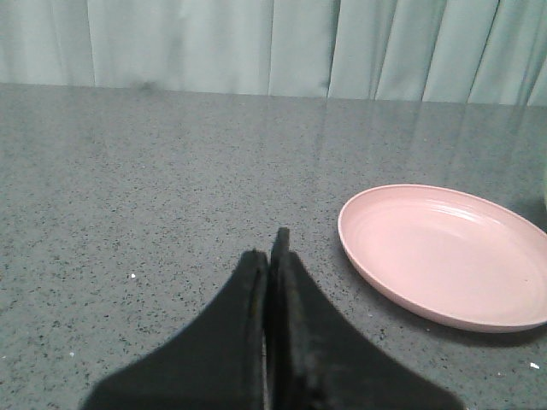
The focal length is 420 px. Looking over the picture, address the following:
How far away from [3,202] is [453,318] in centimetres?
43.4

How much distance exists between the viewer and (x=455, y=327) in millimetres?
304

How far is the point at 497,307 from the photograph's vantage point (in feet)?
1.100

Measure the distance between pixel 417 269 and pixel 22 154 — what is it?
48.6 cm

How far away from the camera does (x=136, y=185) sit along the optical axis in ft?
1.576

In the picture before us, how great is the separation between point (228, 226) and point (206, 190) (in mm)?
77

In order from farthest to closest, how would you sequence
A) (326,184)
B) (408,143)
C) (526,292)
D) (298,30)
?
(298,30) → (408,143) → (326,184) → (526,292)

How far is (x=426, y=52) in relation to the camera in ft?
2.606

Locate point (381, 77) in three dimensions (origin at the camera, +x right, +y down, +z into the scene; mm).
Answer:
(207, -210, 811)

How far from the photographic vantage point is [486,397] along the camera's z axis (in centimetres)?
26.8

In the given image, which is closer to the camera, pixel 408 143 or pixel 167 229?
pixel 167 229

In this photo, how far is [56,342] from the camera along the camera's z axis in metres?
0.288

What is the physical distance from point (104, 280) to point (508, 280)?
1.118 ft

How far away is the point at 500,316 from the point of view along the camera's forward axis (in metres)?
0.325

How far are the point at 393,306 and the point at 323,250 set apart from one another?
83 millimetres

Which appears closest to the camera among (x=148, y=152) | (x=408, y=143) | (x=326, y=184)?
(x=326, y=184)

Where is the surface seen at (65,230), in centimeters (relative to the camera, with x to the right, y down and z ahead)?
(-19.7, 4.2, 39.9)

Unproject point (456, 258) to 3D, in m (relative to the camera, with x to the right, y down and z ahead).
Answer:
(0.169, 0.067, 0.390)

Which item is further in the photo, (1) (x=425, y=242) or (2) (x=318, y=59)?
(2) (x=318, y=59)

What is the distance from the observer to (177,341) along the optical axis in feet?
0.233

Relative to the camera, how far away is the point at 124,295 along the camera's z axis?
32.9cm

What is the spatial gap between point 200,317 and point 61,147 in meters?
0.550

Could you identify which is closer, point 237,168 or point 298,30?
point 237,168
